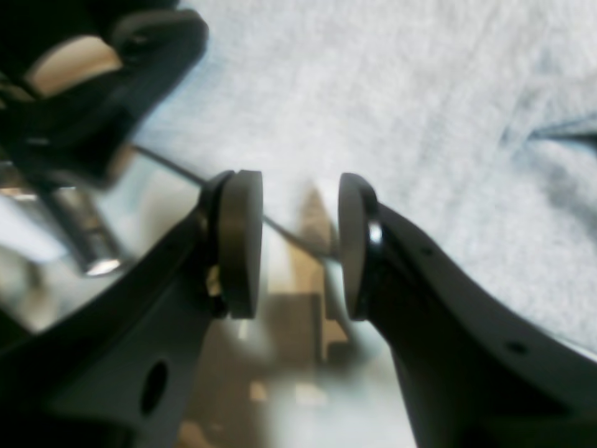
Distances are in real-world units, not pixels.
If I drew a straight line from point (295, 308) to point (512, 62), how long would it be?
136 millimetres

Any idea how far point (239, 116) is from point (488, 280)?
132 millimetres

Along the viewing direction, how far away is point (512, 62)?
135 millimetres

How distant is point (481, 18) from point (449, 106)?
39 millimetres

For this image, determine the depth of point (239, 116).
167 millimetres

